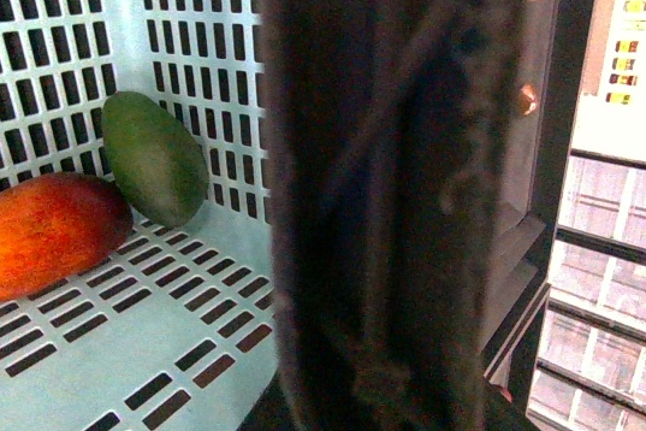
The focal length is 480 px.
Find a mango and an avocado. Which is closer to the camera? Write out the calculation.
Mango: pixel (21, 236), depth ≈ 25.5 cm
Avocado: pixel (152, 158), depth ≈ 29.5 cm
Compare the depths: 25.5 < 29.5
Closer to the camera: mango
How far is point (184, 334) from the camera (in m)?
0.263
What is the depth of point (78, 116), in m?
0.307
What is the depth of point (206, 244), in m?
0.328
